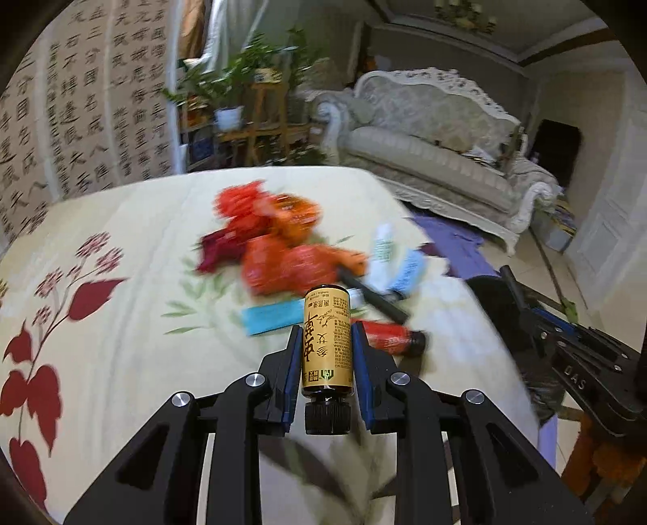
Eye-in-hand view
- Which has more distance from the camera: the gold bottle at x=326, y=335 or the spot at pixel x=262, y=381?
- the gold bottle at x=326, y=335
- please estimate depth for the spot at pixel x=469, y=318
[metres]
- approximately 0.213 metres
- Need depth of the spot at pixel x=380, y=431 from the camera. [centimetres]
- approximately 6.5 centimetres
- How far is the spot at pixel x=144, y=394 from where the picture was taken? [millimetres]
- approximately 123 millimetres
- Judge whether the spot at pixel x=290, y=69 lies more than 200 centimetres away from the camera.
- no
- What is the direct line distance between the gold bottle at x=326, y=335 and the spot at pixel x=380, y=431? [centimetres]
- approximately 5.0 centimetres
